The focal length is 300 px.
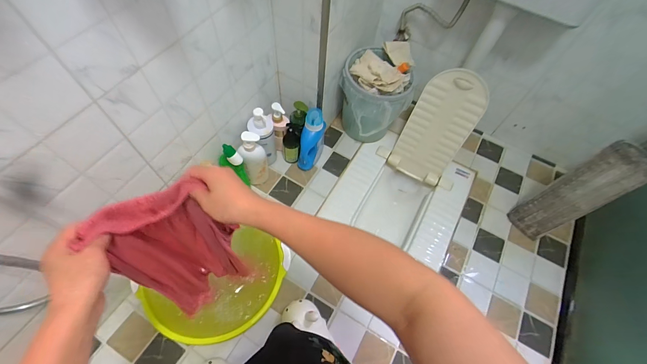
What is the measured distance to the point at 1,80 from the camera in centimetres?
38.6

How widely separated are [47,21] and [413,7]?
1021mm

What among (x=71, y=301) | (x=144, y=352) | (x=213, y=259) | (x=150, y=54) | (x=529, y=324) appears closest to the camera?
(x=71, y=301)

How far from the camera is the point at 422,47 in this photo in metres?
1.157

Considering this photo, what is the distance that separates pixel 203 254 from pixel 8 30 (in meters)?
0.453

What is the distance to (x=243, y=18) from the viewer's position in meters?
0.736

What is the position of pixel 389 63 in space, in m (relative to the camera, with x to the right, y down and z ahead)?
(0.235, -0.426, 1.056)

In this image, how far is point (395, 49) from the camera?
104.5 centimetres

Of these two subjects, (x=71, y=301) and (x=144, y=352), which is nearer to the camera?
(x=71, y=301)

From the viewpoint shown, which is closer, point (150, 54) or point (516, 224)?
point (150, 54)

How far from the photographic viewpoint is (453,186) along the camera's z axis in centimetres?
113.9

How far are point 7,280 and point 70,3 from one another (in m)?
0.486

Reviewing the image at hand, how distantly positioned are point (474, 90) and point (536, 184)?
1.439 feet

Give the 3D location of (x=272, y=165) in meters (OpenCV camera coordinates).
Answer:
(-0.196, -0.061, 1.133)

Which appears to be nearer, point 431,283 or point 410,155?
point 431,283

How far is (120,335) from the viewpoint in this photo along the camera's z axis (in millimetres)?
817

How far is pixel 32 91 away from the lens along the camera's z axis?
41.9 centimetres

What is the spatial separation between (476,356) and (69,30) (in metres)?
0.631

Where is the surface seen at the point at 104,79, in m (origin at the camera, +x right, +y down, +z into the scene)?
(-0.373, -0.174, 0.503)

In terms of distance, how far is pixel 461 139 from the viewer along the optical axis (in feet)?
3.462

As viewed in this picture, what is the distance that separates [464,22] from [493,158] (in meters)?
0.595

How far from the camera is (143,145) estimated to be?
0.641 metres

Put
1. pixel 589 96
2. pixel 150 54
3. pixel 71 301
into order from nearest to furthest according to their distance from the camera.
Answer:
pixel 71 301
pixel 150 54
pixel 589 96
